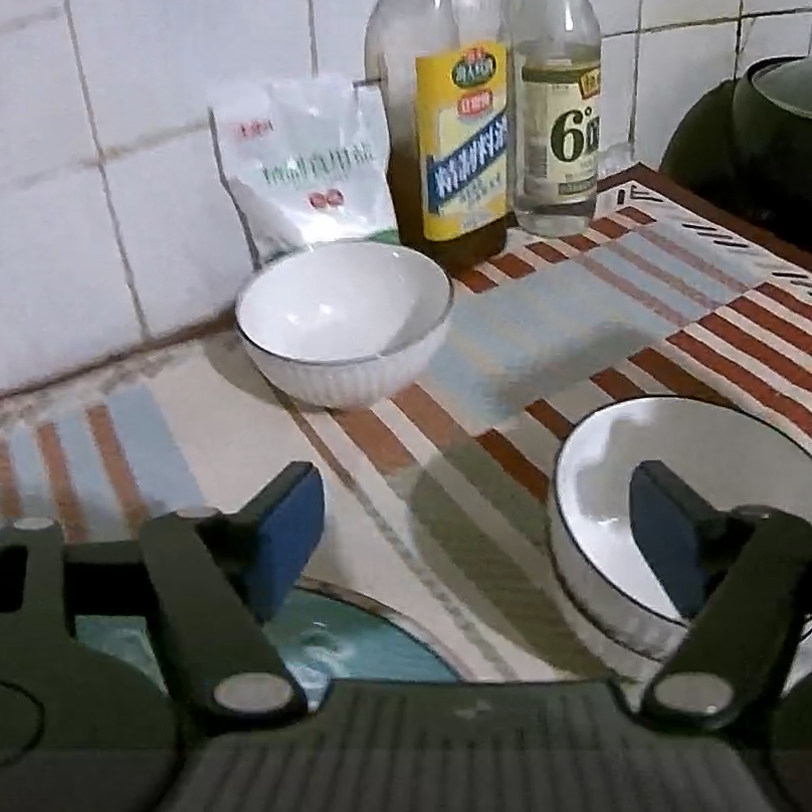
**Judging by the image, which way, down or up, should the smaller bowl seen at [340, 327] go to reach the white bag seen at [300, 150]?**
Up.

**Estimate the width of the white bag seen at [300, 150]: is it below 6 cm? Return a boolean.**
False

